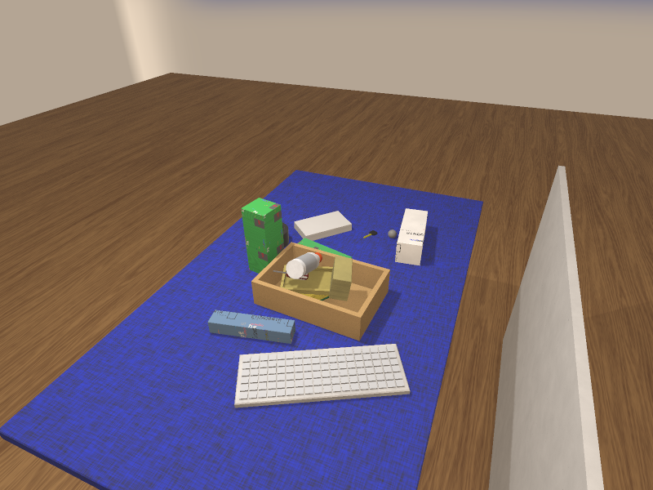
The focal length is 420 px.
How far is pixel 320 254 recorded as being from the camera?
1167 millimetres

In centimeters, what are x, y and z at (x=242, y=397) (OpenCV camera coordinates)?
(-17.1, 30.8, 85.8)

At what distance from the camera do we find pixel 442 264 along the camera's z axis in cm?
125.5

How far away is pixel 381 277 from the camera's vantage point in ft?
3.56

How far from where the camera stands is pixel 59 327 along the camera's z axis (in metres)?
1.97

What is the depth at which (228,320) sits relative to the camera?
101.4cm

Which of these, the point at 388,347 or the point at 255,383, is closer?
the point at 255,383

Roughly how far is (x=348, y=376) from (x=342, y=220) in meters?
0.63

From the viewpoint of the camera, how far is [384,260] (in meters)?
1.27

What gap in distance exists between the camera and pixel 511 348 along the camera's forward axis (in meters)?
1.56

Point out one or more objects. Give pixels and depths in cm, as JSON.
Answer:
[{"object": "block", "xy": [341, 278], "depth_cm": 101.8}, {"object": "bottle", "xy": [303, 265], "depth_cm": 104.1}, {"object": "keyboard", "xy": [319, 376], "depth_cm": 90.0}, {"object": "box", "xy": [262, 233], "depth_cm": 112.4}]

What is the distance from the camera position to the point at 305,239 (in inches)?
51.22

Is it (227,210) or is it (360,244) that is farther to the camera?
(227,210)

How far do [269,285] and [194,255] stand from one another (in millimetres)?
1514

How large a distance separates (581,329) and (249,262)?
82.6 centimetres

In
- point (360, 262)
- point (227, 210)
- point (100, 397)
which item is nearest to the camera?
point (100, 397)

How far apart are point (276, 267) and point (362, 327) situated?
0.987ft

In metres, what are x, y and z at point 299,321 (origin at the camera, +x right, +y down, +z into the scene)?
(-0.066, 0.191, 1.061)
